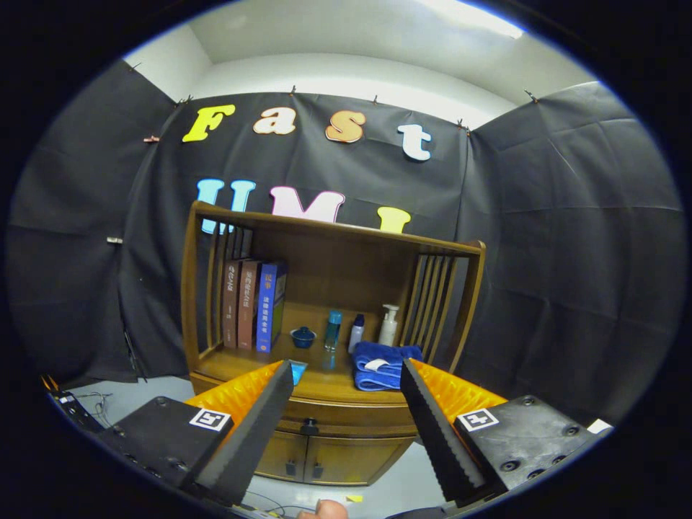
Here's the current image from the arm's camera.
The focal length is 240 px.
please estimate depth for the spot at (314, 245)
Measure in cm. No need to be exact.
~72cm.
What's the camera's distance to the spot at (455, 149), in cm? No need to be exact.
~112cm.
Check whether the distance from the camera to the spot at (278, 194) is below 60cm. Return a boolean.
False
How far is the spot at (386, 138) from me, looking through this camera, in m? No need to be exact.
~1.07m.
